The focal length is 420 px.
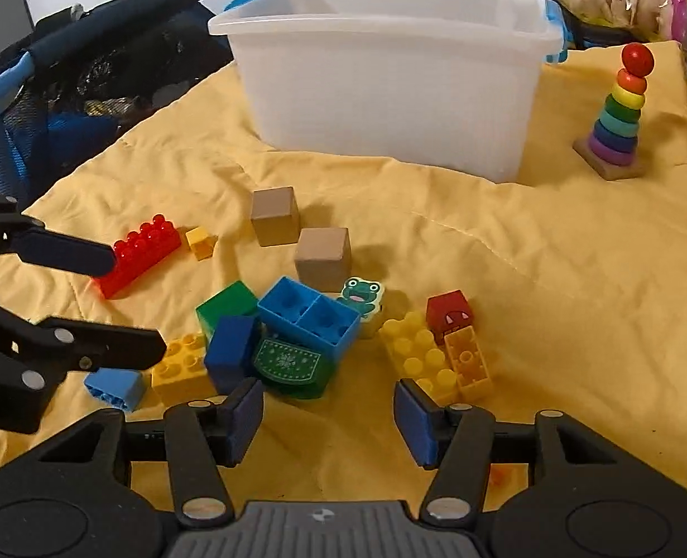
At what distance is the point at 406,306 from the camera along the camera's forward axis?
0.778 feet

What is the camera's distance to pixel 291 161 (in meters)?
0.33

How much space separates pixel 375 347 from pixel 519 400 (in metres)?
0.08

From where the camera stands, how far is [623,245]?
0.817ft

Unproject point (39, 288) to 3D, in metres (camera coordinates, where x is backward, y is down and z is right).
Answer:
(-0.270, 0.006, -0.244)

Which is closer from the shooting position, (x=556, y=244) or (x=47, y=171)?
(x=556, y=244)

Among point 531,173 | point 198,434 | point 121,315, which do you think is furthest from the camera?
point 531,173

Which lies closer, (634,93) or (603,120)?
(634,93)

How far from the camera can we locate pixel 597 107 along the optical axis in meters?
0.37

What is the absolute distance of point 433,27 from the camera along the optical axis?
215 mm

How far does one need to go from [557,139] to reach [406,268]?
242mm

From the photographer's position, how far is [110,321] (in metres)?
0.24

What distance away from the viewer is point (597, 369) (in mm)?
194

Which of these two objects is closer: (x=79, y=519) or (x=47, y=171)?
(x=79, y=519)

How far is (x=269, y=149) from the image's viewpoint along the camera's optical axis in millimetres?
358

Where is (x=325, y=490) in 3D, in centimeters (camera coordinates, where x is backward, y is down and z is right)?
(-16.7, 9.4, -0.8)

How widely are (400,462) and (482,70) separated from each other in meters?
0.23

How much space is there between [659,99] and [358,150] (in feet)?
1.14

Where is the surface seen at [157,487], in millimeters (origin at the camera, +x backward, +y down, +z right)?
(-166, 100, -89)

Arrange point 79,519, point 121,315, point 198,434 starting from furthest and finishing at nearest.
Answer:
point 121,315 > point 198,434 > point 79,519

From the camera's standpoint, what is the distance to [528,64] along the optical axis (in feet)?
0.72

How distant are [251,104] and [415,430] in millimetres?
318

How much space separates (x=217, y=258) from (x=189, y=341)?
81mm
